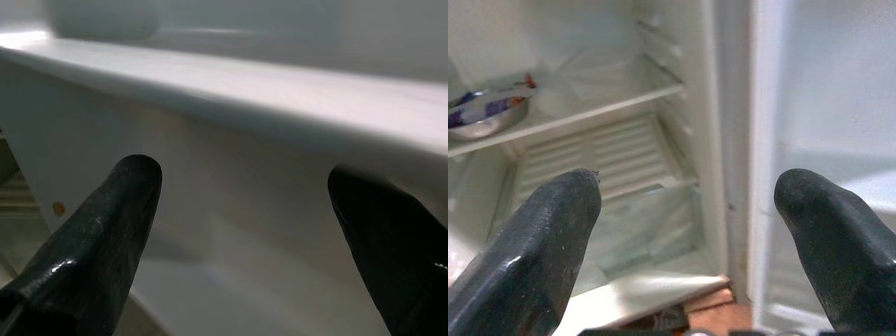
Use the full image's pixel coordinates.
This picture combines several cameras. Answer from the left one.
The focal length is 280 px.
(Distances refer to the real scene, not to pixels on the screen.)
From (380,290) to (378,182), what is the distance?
2.9 cm

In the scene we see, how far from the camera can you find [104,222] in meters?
0.060

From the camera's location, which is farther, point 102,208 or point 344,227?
point 344,227

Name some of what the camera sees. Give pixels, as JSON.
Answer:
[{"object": "shelf rail", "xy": [280, 92]}]

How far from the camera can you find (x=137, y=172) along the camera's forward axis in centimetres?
8.1

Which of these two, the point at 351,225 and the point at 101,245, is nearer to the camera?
the point at 101,245

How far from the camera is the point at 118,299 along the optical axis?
69mm

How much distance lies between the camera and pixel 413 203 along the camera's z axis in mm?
71

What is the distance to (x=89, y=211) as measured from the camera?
0.062 m

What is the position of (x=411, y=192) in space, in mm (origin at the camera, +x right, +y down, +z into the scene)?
(54, 8, 81)

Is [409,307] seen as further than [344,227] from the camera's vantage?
No

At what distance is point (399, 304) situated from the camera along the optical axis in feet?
0.212

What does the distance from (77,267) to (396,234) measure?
2.74 inches

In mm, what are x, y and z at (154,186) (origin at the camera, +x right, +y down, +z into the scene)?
(-22, 7, 89)

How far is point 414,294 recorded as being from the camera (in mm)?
60

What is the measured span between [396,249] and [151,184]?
6.7 centimetres

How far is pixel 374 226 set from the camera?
0.236ft
